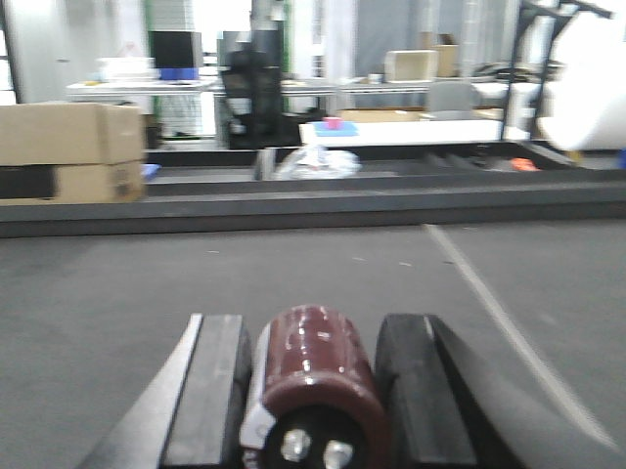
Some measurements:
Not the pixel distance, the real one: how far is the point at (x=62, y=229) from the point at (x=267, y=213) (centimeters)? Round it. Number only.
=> 45
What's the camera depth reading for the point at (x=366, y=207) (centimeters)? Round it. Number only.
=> 107
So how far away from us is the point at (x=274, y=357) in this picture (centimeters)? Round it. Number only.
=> 9
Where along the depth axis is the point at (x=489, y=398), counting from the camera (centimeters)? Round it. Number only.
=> 8
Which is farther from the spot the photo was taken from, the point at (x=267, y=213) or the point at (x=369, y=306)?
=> point at (x=267, y=213)
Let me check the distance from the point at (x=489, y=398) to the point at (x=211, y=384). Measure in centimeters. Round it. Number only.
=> 5
